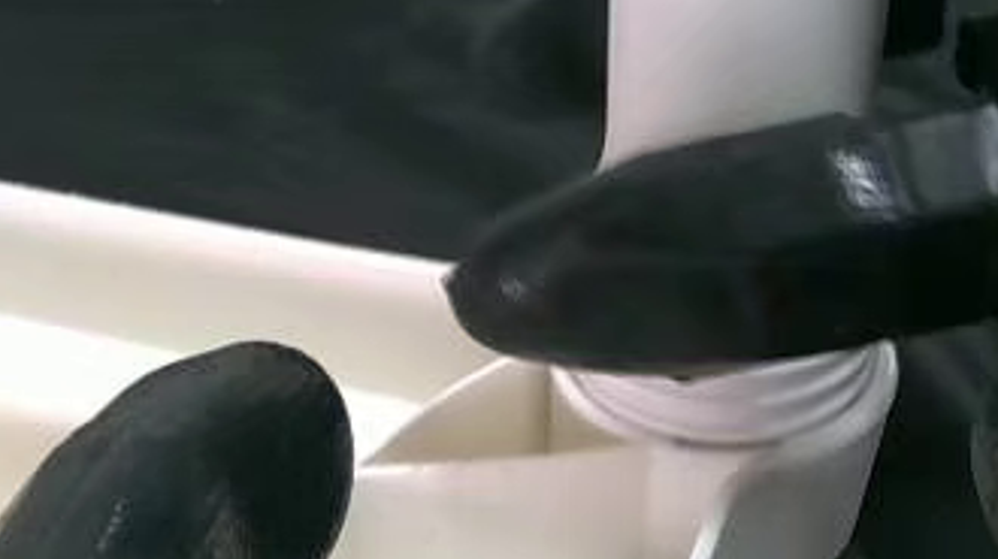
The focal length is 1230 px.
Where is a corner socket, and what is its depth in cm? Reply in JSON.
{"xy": [712, 415], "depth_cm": 17.6}
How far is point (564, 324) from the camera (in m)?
0.143
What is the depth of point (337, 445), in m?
0.100
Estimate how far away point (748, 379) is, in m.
0.174
